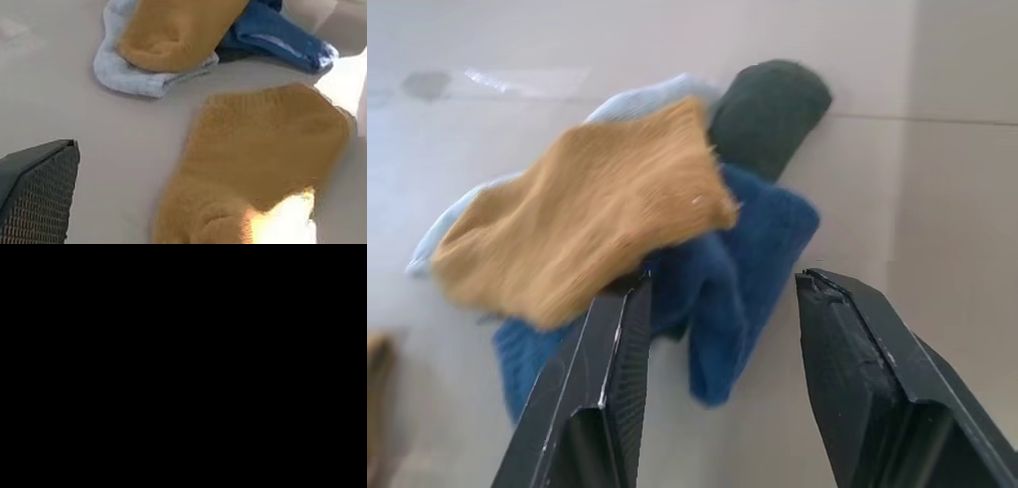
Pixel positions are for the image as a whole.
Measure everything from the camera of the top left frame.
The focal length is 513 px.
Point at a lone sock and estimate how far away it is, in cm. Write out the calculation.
Pixel: (246, 186)
Edges: (179, 162), (308, 222)
Apparent size = sqrt((308 - 179)^2 + (222 - 162)^2) = 142 px
Real size: about 8.0 cm
Depth = focal length * real size / apparent size = 513 * 8.0 / 142 = 28.9 cm
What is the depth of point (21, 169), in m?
0.077
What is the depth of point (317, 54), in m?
0.414
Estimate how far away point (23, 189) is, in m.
0.075
